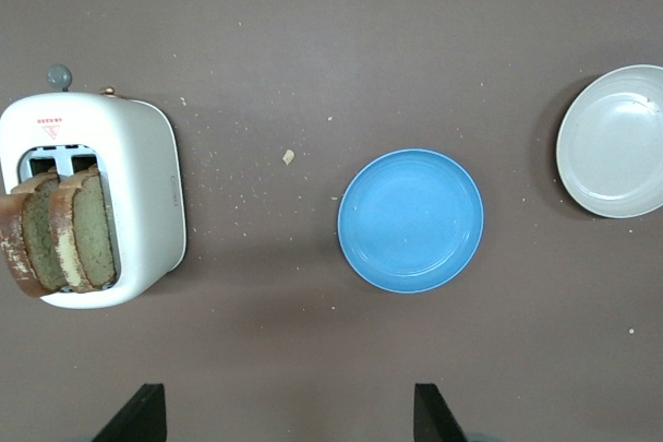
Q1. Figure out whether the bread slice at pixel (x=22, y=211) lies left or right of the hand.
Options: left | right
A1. left

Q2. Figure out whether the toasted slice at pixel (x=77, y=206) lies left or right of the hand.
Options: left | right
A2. left

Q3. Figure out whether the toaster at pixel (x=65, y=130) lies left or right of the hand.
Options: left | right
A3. left

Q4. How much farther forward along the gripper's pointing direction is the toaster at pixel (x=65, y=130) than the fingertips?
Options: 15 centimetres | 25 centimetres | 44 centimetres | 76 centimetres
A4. 25 centimetres

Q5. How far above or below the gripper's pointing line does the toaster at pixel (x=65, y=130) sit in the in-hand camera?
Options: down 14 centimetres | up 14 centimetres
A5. up 14 centimetres

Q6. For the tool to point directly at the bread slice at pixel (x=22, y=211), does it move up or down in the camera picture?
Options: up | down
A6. up

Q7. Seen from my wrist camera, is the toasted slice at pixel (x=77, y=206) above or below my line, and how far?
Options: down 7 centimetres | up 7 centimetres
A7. up 7 centimetres

